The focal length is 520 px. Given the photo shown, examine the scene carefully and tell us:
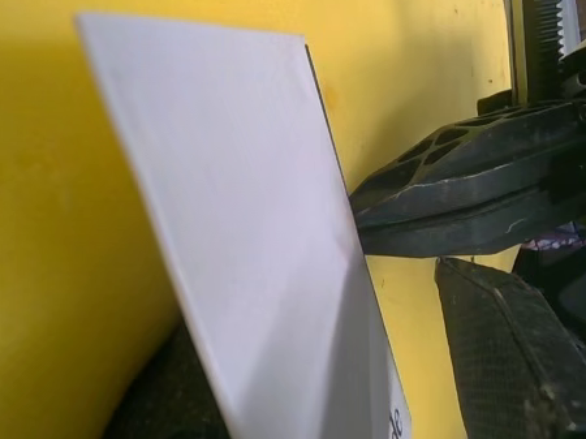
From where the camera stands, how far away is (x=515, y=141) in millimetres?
117

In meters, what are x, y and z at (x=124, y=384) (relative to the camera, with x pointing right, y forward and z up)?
(-0.022, 0.068, -0.022)

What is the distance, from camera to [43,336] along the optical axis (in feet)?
0.20

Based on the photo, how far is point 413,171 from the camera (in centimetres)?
11.1

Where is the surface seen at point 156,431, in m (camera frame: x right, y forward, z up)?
(-0.016, 0.059, -0.024)

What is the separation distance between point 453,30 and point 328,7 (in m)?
0.12

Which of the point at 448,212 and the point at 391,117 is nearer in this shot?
the point at 448,212

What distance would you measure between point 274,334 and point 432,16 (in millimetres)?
172

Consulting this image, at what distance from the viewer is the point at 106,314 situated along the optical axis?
0.221ft

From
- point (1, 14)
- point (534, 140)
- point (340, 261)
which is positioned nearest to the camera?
point (1, 14)

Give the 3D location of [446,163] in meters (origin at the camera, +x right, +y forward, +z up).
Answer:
(0.032, 0.108, 0.012)

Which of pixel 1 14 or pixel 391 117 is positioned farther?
pixel 391 117

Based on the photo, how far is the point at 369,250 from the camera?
106mm

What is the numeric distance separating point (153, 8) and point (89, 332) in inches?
1.91

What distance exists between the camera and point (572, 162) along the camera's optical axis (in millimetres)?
124

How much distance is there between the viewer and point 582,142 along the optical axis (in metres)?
0.12

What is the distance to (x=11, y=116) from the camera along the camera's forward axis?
61 mm

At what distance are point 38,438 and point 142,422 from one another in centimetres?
1.2

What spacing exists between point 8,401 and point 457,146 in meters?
0.09

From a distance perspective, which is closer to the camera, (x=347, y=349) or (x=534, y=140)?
(x=347, y=349)

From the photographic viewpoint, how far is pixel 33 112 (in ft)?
0.21

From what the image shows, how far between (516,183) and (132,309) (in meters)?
0.09

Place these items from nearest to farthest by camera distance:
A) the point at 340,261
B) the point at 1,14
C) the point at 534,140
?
the point at 1,14 < the point at 340,261 < the point at 534,140
